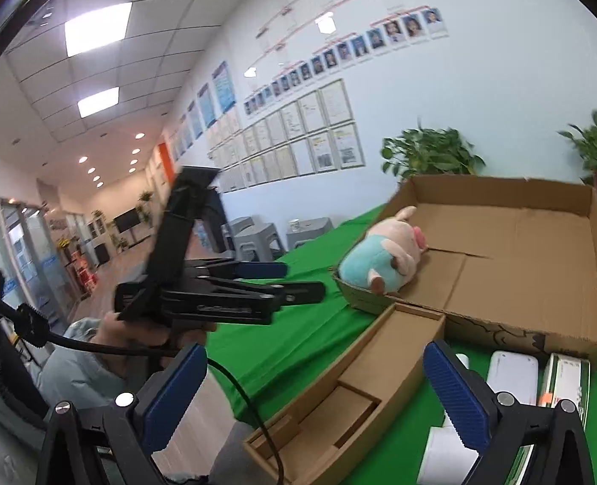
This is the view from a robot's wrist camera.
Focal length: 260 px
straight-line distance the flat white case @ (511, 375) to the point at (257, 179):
297.8 cm
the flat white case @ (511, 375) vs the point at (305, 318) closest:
the flat white case @ (511, 375)
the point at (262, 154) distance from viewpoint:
268.9 cm
